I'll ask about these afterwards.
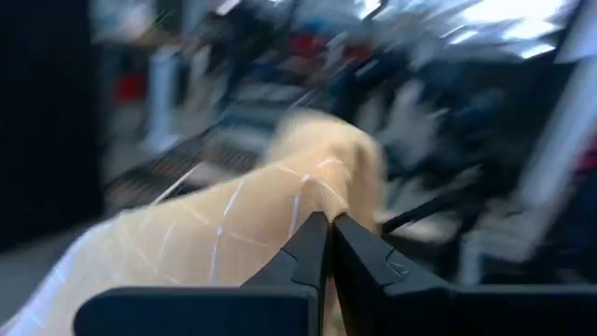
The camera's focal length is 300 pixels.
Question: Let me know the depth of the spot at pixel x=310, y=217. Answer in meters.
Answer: The camera sees the spot at pixel x=310, y=217 at a depth of 0.099 m.

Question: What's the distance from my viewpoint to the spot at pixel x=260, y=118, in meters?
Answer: The depth of the spot at pixel x=260, y=118 is 1.163 m.

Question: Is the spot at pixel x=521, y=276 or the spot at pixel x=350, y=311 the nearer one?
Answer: Of the spot at pixel x=350, y=311 and the spot at pixel x=521, y=276, the one nearer the lens is the spot at pixel x=350, y=311.

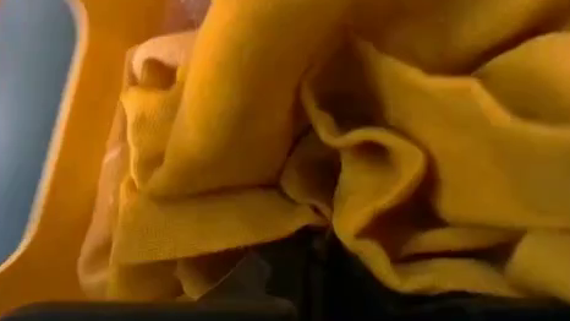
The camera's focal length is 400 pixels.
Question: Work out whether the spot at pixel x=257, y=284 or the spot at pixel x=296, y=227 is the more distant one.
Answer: Of the spot at pixel x=257, y=284 and the spot at pixel x=296, y=227, the more remote from the camera is the spot at pixel x=296, y=227.

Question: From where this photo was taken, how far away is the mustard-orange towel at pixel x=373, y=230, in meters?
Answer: The camera is separated from the mustard-orange towel at pixel x=373, y=230 by 0.081 m.

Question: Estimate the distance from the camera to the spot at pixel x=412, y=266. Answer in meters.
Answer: The range from the camera to the spot at pixel x=412, y=266 is 0.071 m.

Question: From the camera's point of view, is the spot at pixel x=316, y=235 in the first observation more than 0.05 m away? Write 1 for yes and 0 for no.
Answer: 1

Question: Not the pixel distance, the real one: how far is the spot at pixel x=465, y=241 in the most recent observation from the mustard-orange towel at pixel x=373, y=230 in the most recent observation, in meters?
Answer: The estimated distance from the mustard-orange towel at pixel x=373, y=230 in the most recent observation to the spot at pixel x=465, y=241 in the most recent observation is 0.017 m.

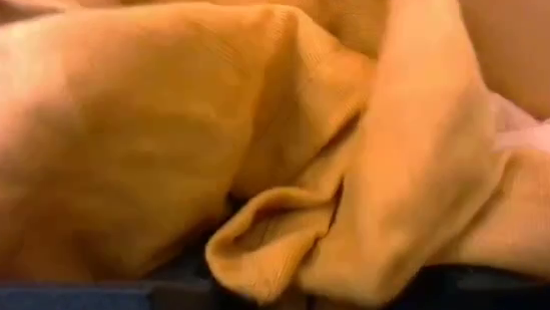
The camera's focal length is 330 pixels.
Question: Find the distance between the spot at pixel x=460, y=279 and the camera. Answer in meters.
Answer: The spot at pixel x=460, y=279 has a depth from the camera of 0.057 m.

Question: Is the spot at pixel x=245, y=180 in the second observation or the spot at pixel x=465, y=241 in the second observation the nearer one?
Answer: Between the spot at pixel x=245, y=180 in the second observation and the spot at pixel x=465, y=241 in the second observation, the one closer to the camera is the spot at pixel x=465, y=241 in the second observation.

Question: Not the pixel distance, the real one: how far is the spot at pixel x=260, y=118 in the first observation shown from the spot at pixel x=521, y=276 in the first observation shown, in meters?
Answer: The vector from the spot at pixel x=260, y=118 in the first observation shown to the spot at pixel x=521, y=276 in the first observation shown has a length of 0.958 m.

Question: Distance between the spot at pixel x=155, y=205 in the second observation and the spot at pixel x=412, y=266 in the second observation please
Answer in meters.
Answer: A string stretched from the spot at pixel x=155, y=205 in the second observation to the spot at pixel x=412, y=266 in the second observation would measure 0.060 m.

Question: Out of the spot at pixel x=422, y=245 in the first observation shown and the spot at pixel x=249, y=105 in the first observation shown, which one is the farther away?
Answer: In terms of distance to the camera, between the spot at pixel x=422, y=245 in the first observation shown and the spot at pixel x=249, y=105 in the first observation shown the larger belongs to the spot at pixel x=249, y=105 in the first observation shown.

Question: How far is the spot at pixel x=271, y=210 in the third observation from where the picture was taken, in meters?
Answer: The camera depth at the spot at pixel x=271, y=210 in the third observation is 0.071 m.

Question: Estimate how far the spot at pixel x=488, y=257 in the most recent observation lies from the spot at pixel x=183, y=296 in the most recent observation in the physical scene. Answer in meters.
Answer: A straight line from the spot at pixel x=183, y=296 in the most recent observation to the spot at pixel x=488, y=257 in the most recent observation would be 0.054 m long.

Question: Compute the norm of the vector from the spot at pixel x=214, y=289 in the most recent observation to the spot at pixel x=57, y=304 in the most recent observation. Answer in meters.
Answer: The distance separating the spot at pixel x=214, y=289 in the most recent observation and the spot at pixel x=57, y=304 in the most recent observation is roughly 0.024 m.

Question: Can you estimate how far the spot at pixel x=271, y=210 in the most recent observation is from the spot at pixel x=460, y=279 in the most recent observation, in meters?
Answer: As the crow flies, the spot at pixel x=460, y=279 in the most recent observation to the spot at pixel x=271, y=210 in the most recent observation is 0.038 m.

